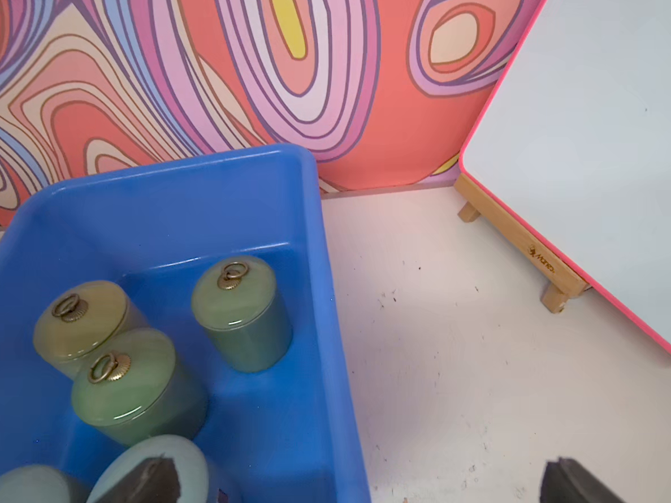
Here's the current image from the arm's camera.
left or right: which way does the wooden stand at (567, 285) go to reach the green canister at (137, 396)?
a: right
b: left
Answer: b: left
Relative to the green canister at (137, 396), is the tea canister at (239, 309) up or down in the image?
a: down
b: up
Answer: b: up
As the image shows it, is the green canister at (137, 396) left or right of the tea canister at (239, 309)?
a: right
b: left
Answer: b: left
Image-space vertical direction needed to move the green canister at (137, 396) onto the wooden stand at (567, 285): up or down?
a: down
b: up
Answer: b: up
